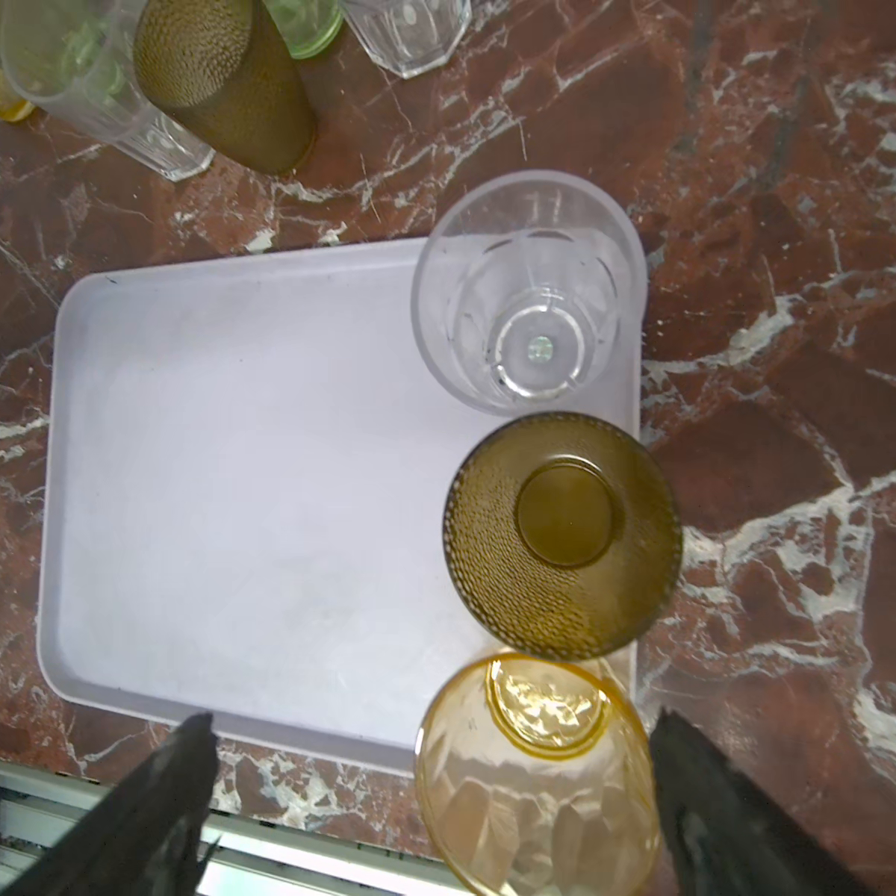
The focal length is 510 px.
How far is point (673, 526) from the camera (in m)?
0.158
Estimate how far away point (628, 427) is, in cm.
24.9
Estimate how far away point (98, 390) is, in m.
0.356
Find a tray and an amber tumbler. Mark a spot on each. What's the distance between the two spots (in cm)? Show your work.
Tray: pixel (260, 437), depth ~ 31.6 cm
Amber tumbler: pixel (216, 69), depth ~ 24.5 cm
Difference in the image plane ~ 16.5 cm
Depth difference = 31.6 - 24.5 = 7.1 cm
Total distance = sqrt(difference in the image plane**2 + depth difference**2) = sqrt(16.5**2 + 7.1**2) = 18.0 cm
